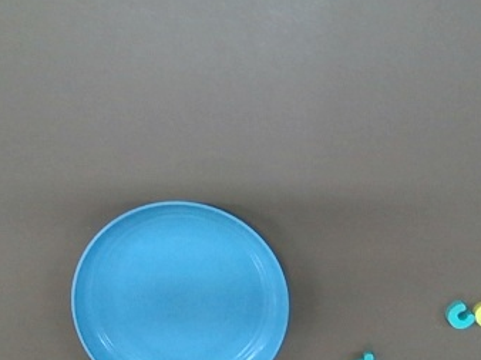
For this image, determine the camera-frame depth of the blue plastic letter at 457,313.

50.6 cm

